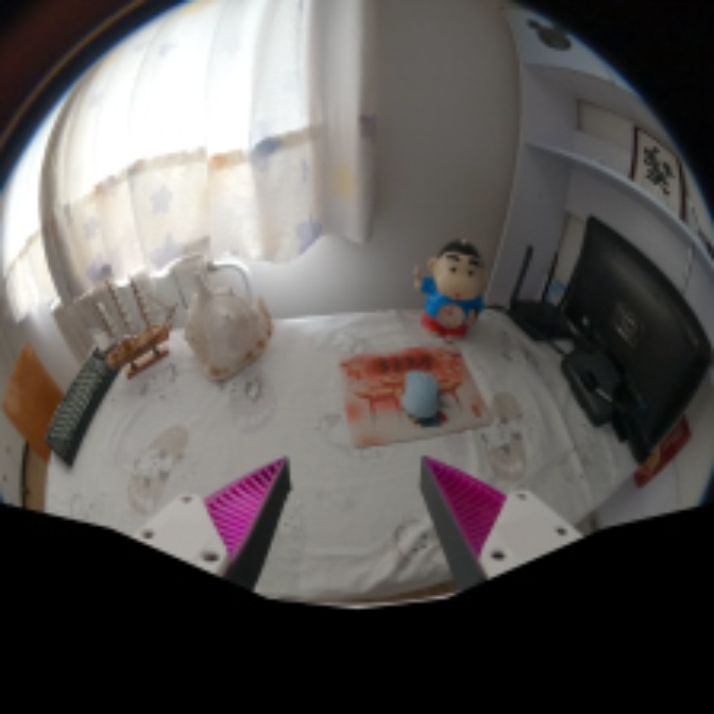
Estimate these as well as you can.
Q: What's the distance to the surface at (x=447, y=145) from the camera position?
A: The depth is 563 millimeters.
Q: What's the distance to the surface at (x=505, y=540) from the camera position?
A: The depth is 67 millimeters.
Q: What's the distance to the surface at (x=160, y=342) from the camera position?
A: The depth is 513 millimeters.
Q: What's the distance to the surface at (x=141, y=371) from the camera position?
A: The depth is 497 millimeters.
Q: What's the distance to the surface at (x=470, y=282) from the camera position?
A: The depth is 507 millimeters.
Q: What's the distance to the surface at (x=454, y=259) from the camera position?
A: The depth is 504 millimeters.
